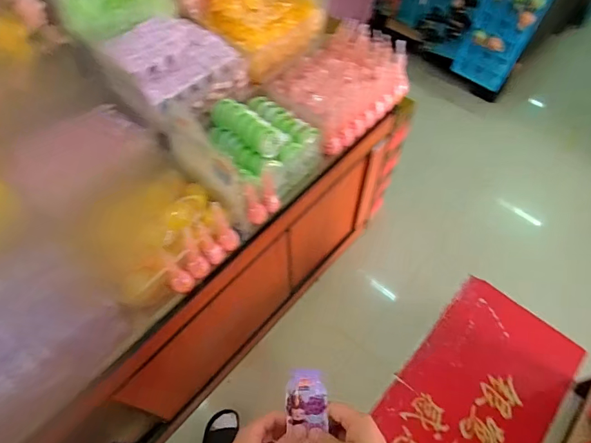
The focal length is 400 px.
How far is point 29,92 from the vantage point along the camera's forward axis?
84.9 centimetres

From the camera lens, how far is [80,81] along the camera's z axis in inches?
35.28

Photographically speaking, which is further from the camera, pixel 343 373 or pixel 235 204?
pixel 343 373

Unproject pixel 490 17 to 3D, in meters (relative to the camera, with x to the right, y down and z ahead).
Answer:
(0.901, -0.945, 1.837)

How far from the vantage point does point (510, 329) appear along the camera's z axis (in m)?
1.507

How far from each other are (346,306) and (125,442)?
2.909ft

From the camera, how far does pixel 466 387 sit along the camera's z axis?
1427 mm

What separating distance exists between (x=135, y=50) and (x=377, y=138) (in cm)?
70.2

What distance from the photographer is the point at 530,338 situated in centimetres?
148.6

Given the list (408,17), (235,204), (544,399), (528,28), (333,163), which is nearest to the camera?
(235,204)

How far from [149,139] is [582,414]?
5.007ft

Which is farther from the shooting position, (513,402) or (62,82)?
(513,402)

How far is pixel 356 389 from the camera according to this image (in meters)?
1.468

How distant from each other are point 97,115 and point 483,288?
4.828 feet

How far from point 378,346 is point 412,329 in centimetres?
14.2

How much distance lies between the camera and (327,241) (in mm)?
1469

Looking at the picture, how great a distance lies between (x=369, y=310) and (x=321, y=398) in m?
1.135

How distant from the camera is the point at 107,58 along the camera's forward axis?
88.1 centimetres

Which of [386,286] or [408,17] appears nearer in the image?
[386,286]

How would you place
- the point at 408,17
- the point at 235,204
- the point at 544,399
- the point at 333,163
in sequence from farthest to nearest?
the point at 408,17 > the point at 544,399 > the point at 333,163 > the point at 235,204

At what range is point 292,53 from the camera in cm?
110.7

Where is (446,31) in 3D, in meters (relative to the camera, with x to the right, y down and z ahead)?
(0.767, -0.969, 2.018)

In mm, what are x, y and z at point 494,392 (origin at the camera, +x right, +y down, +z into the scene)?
(708, 609, 1411)
